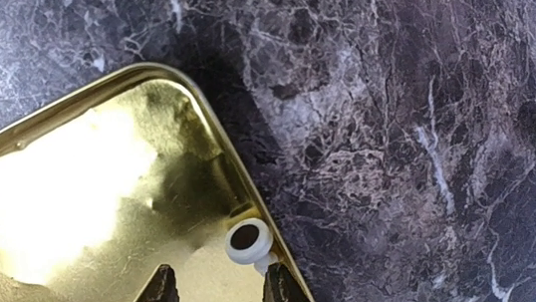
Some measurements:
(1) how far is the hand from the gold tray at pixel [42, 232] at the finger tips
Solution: Approximately 6.5 centimetres.
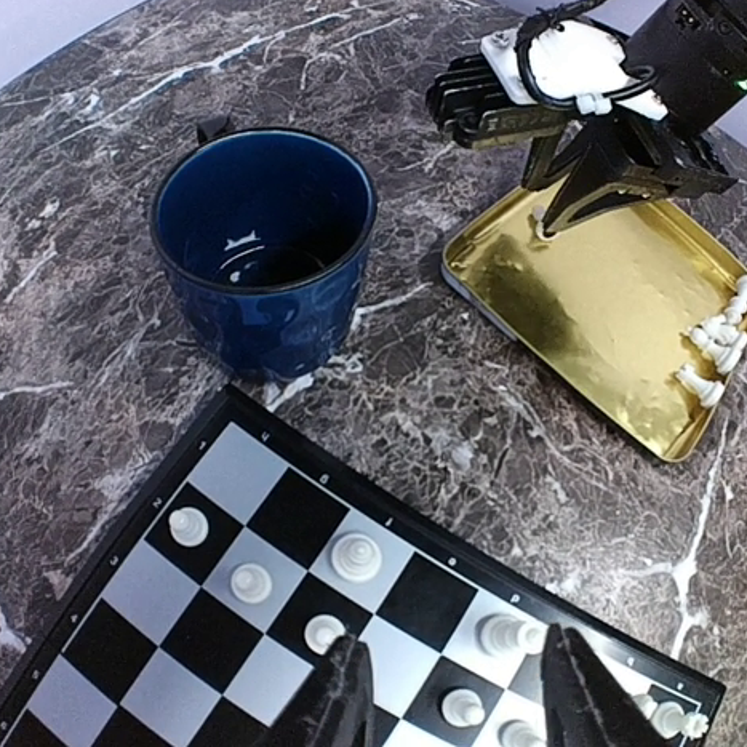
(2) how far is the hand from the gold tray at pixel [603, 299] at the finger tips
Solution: Approximately 25.9 centimetres.
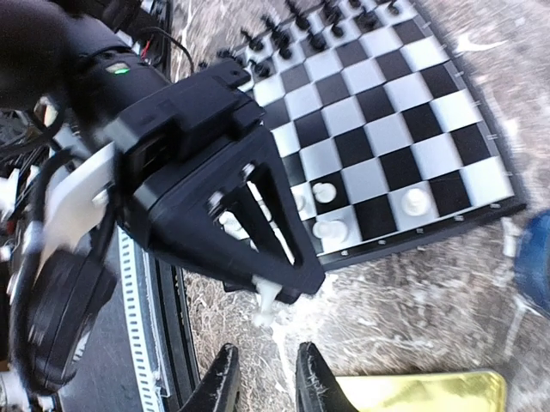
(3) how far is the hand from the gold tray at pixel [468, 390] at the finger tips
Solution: Approximately 20.4 centimetres.
